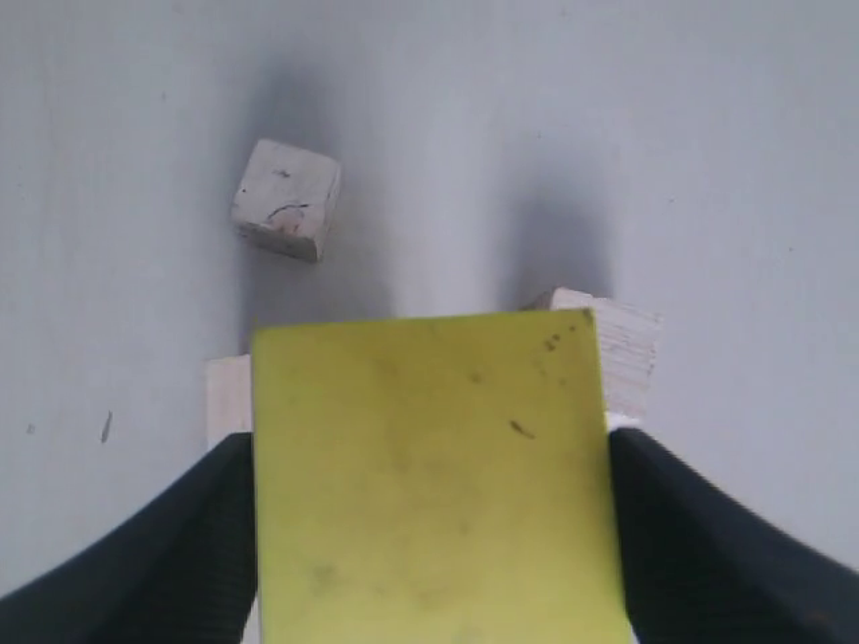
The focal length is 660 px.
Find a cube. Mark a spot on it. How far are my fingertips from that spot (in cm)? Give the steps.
Where the fingertips would meet: at (436, 482), depth ~ 12.0 cm
Cube: at (287, 193), depth ~ 29.6 cm
Forward = object depth - fingertip depth = 29.6 - 12.0 = 17.6 cm
Right of the fingertips ~ -6.4 cm
Down from the fingertips ~ -8.0 cm
Straight-line distance = sqrt(forward**2 + right**2 + down**2) = sqrt(17.6**2 + (-6.4)**2 + (-8.0)**2) = 20.4 cm
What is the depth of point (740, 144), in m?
0.38
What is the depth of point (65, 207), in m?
0.32
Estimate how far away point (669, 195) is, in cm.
36.3
